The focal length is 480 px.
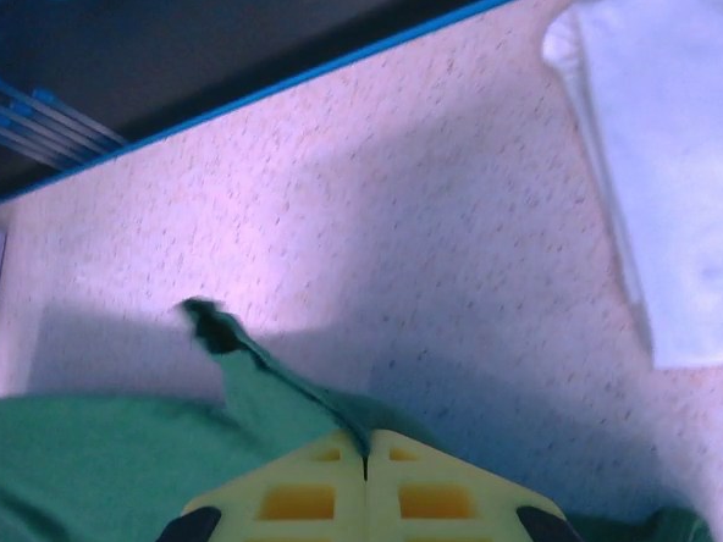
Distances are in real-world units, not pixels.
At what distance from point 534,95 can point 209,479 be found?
14.04 inches

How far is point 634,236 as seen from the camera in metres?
0.258

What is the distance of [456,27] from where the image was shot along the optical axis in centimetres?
36.1

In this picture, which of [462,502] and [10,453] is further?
[10,453]

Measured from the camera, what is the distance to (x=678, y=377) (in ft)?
0.821

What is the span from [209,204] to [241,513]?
1.333ft

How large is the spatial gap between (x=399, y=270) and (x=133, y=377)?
0.890 ft

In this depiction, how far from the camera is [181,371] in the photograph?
407 mm

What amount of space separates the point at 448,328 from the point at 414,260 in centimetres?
5.4

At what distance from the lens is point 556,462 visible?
0.875ft

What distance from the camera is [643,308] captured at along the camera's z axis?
0.253 metres

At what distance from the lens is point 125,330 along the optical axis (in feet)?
1.479

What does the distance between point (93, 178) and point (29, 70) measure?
0.134 meters

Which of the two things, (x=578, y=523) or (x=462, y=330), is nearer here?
(x=578, y=523)

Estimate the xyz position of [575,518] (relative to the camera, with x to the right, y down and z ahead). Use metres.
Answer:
(0.116, 0.134, 0.254)

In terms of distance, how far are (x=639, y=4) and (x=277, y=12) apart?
9.84 inches

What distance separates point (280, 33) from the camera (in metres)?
0.392

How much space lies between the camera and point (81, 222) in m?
0.522

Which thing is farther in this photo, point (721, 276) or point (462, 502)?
point (721, 276)

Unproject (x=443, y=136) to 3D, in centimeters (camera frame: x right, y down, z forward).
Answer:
(5.9, -9.7, 34.5)

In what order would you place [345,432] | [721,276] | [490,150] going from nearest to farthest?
[345,432]
[721,276]
[490,150]

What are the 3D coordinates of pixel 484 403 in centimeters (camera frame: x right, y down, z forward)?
(7.5, 8.1, 29.1)

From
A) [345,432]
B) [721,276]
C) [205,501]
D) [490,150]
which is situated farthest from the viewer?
[490,150]
